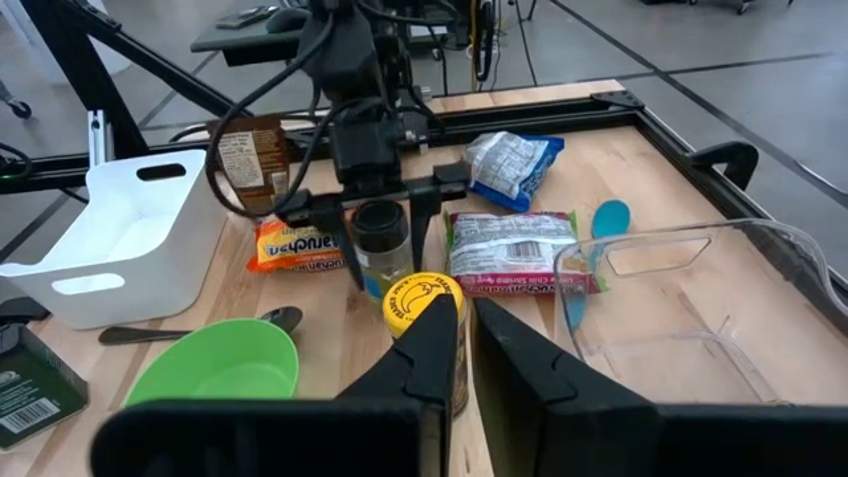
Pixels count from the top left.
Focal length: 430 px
Is the claim 'the orange ramen packet seen at x=293, y=249 is nearer the camera than the yellow-lidded jar' false? yes
Measuring distance in pixels from the image's bottom edge, which of the yellow-lidded jar or the dark lid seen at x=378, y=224 is farther? the dark lid
Would a camera move just long enough to touch the orange ramen packet seen at x=293, y=249 be too short to touch the yellow-lidded jar? no
